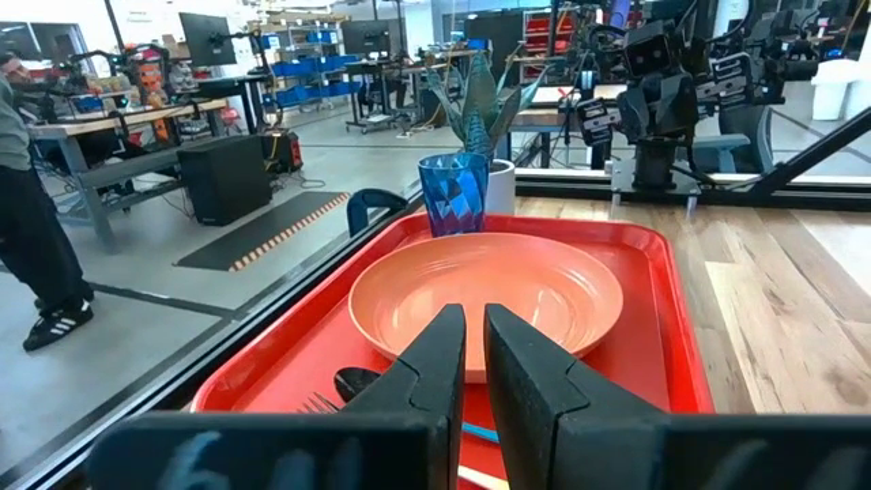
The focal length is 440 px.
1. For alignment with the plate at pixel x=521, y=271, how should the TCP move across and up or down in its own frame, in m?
Right: 0.080 m and down: 0.134 m
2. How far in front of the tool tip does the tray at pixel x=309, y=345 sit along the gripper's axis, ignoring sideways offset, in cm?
Approximately 25.5 cm
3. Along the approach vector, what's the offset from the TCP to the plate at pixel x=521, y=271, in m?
Approximately 0.353 m
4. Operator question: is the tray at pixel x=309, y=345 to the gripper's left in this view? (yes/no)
Yes
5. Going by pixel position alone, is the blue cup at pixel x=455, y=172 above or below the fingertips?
Above
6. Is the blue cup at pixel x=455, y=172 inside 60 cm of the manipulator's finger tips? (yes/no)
Yes
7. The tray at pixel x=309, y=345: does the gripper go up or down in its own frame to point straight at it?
Down
